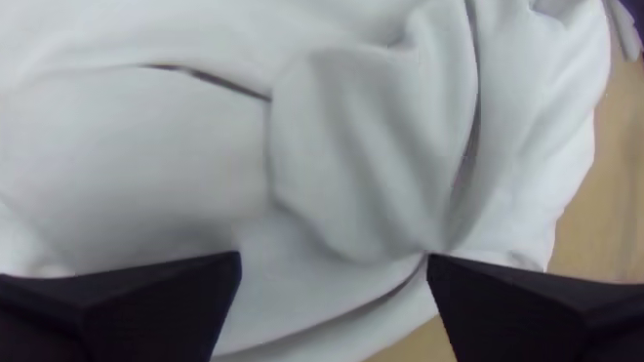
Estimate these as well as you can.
Comparing pixel (148,280) and pixel (436,339), the smaller distance from the camera belongs to pixel (148,280).
Comparing pixel (189,336) and pixel (394,348), the smaller distance from the camera belongs to pixel (189,336).
Comparing pixel (545,310) and pixel (471,300), the smaller distance from the camera belongs to pixel (545,310).
The estimated distance from pixel (471,300) to pixel (148,280) is 82 millimeters.
The distance from the camera to pixel (499,350) is 67 millimeters.
A straight line from pixel (394,348) to pixel (499,350) would be 154 millimeters long.
